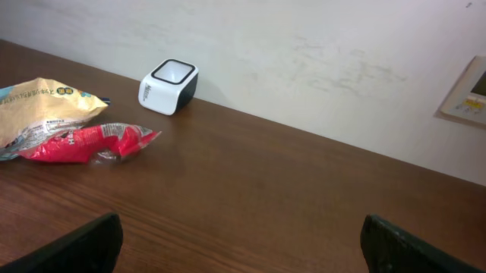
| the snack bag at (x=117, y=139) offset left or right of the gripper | left by 17.4 centimetres |
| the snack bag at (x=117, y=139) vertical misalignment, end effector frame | down by 7.6 centimetres |
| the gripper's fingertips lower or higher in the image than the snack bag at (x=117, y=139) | lower |
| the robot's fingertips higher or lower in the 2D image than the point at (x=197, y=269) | higher |
